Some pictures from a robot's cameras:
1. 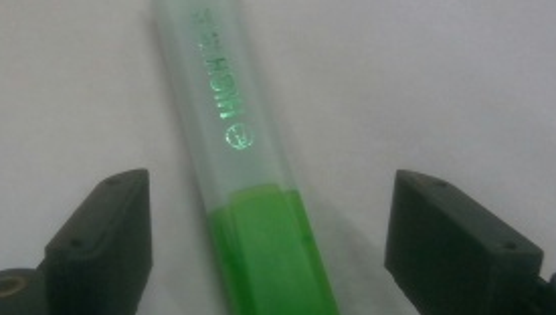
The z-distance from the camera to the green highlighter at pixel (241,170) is 0.109 meters.
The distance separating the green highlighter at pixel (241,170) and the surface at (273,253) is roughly 0.022 meters.
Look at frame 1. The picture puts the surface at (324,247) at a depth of 0.119 meters.
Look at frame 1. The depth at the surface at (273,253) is 0.100 meters.
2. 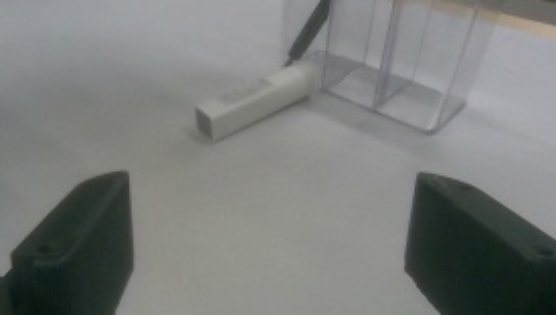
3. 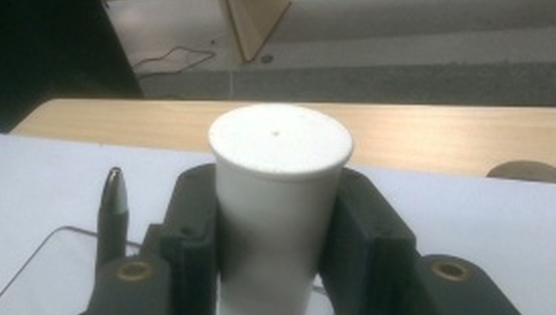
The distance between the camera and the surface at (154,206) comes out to 0.329 meters.
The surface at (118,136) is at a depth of 0.450 meters.
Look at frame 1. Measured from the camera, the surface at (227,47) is 0.122 meters away.
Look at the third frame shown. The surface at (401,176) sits 0.302 meters from the camera.
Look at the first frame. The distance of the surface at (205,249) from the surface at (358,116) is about 0.061 meters.
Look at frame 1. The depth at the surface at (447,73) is 0.148 meters.
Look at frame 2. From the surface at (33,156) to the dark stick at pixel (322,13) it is 0.206 meters.
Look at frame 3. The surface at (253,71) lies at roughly 1.782 meters from the camera.
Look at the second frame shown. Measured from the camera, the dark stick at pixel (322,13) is 0.296 meters away.
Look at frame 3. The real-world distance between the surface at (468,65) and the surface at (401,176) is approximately 1.368 meters.
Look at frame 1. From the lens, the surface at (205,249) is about 0.114 meters away.
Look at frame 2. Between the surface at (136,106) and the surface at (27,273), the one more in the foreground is the surface at (27,273).
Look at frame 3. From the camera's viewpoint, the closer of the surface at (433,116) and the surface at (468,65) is the surface at (433,116).
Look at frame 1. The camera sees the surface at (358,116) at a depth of 0.137 meters.
